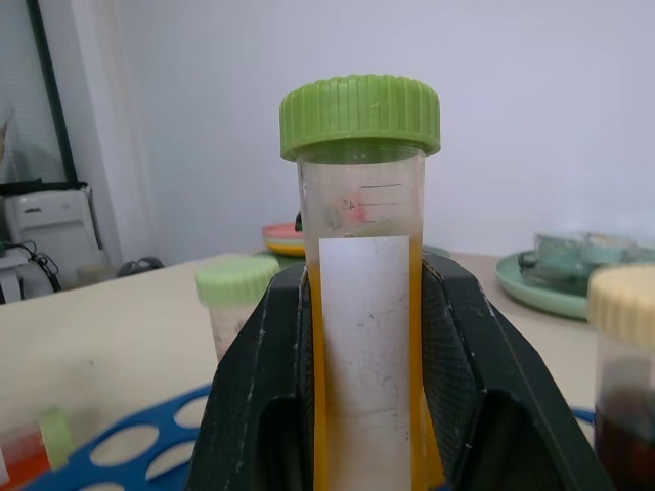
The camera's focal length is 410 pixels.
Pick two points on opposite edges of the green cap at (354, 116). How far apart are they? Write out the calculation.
Actual span ≈ 3.1 cm
Endpoints: (280, 119), (439, 113)
Apparent span = √((439 − 280)² + (119 − 113)²) = 159 px
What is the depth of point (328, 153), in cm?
7.7
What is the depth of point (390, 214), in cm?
7.8
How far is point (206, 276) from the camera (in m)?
0.16
